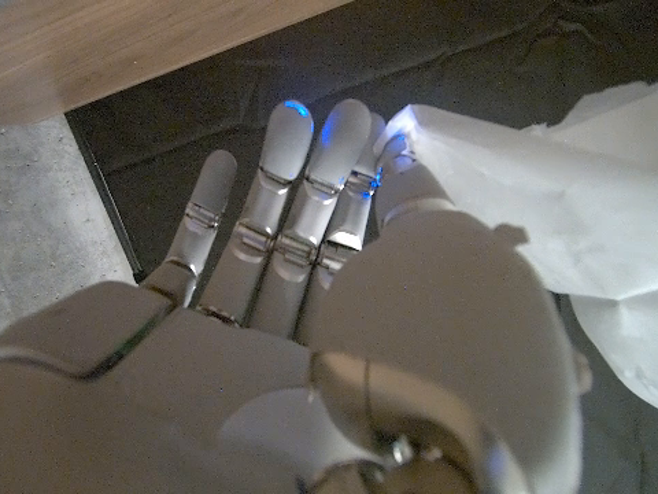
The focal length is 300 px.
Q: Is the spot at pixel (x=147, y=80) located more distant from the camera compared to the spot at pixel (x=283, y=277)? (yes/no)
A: Yes
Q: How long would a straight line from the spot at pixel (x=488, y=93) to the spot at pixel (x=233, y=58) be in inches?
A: 14.0 inches
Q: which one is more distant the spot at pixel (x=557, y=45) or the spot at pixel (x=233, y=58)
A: The spot at pixel (x=233, y=58)
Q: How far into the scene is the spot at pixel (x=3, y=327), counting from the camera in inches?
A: 18.2 inches
